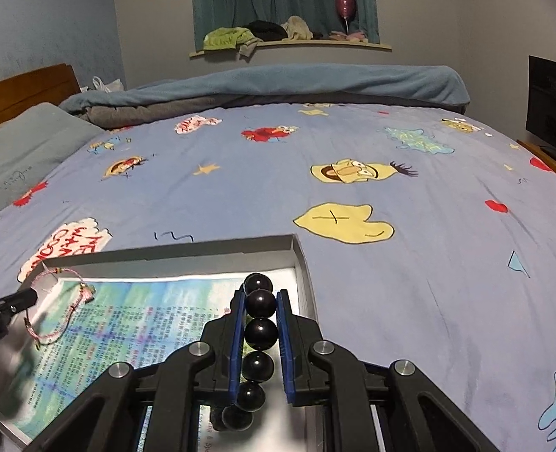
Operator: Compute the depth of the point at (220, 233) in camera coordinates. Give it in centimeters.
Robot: The camera is 27cm from the point at (220, 233).
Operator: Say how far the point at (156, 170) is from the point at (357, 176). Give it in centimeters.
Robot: About 36cm.
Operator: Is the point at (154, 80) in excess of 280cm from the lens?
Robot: No.
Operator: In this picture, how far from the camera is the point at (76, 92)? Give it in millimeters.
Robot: Roughly 1148mm from the viewpoint.
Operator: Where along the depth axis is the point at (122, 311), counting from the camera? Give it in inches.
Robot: The point at (122, 311) sits about 7in away.
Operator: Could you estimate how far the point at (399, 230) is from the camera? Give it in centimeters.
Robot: It's about 24cm away.
